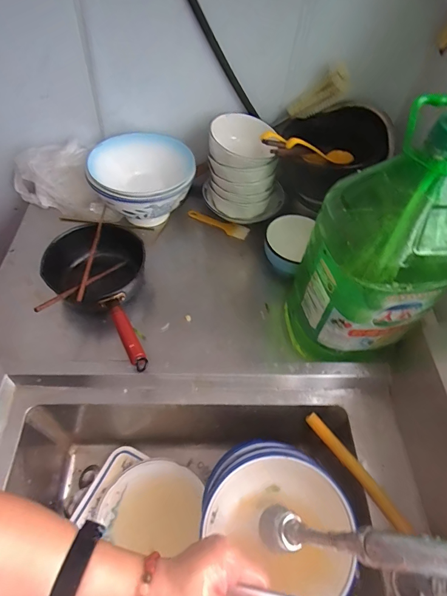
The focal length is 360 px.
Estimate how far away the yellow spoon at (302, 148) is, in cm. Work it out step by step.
Edges: (260, 139), (351, 164)
Real span across the line of sight ~ 19.3 cm
Span in the image = sqrt((351 - 260)**2 + (164 - 139)**2) = 94 px
Depth = focal length * real span / span in the image = 360 * 19.3 / 94 = 73.9 cm
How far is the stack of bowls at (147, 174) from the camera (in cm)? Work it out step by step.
Edges: (85, 173), (196, 173)
Real span across the line of sight ~ 25.0 cm
Span in the image = 196 - 85 = 111 px
Depth = focal length * real span / span in the image = 360 * 25.0 / 111 = 81.1 cm
